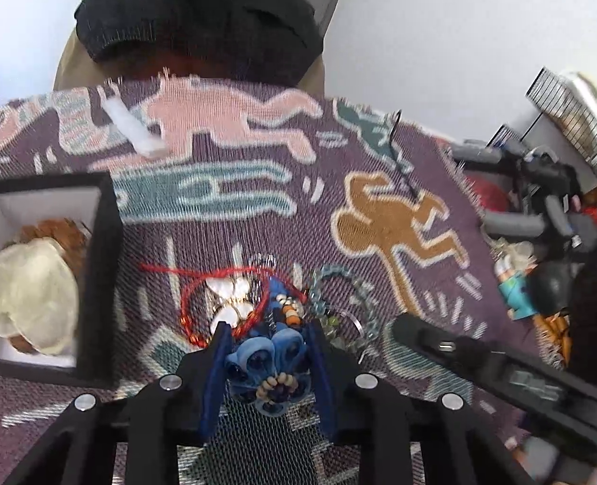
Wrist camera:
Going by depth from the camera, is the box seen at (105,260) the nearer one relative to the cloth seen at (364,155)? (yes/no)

Yes

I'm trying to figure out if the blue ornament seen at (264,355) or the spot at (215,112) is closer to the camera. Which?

Comparing the blue ornament seen at (264,355) and the spot at (215,112), the smaller distance from the camera belongs to the blue ornament seen at (264,355).

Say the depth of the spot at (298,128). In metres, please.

Along the camera's viewing axis, the spot at (298,128) is 0.329 meters out.

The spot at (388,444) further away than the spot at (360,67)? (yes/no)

No

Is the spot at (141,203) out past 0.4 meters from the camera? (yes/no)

No

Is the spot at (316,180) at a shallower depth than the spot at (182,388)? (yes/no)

No

